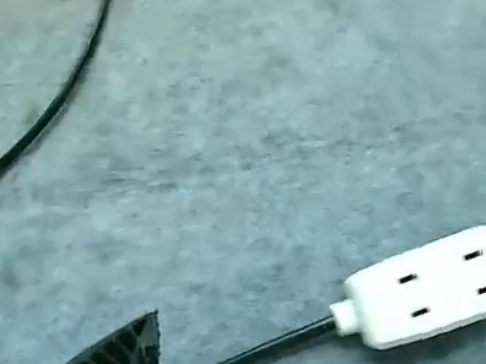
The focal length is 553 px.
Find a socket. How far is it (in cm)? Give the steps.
Location: (432, 288)
Edge pixels: (407, 252), (437, 333)
Size in pixels = √((437 − 407)² + (333 − 252)²) = 86 px
Physical size ≈ 2.8 cm
Depth = focal length × physical size / size in pixels = 553 × 2.8 / 86 = 18.0 cm
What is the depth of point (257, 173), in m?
0.217
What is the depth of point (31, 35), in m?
0.242
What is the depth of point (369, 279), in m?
0.188
